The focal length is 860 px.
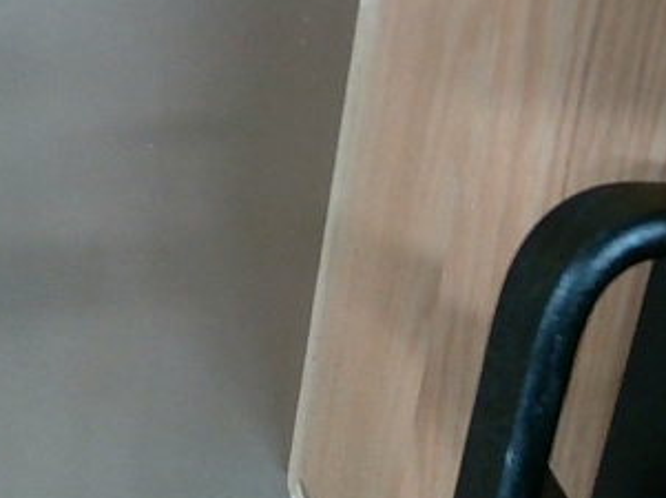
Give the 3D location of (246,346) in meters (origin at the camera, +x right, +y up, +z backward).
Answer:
(-0.041, -0.045, -0.411)

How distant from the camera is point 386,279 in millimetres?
323

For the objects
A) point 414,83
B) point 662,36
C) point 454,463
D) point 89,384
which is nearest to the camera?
point 662,36

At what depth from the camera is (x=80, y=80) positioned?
1.129 ft

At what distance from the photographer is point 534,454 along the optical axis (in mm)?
129

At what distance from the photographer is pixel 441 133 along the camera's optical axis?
0.914 feet

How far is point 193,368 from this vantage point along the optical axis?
16.08 inches

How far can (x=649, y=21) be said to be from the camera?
6.60 inches

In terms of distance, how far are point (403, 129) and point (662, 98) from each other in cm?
15.2

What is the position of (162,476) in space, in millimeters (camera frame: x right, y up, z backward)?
(-83, -109, -427)

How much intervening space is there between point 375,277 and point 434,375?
0.09 metres

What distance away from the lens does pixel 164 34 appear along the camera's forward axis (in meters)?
0.34

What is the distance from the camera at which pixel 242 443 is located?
43.2 centimetres

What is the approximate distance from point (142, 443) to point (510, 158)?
0.27 metres

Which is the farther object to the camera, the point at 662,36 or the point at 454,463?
the point at 454,463

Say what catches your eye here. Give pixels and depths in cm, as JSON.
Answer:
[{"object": "slim black bar handle", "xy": [538, 386], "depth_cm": 12.6}]

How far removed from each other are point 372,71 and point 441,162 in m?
0.09

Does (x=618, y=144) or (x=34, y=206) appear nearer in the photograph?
(x=618, y=144)
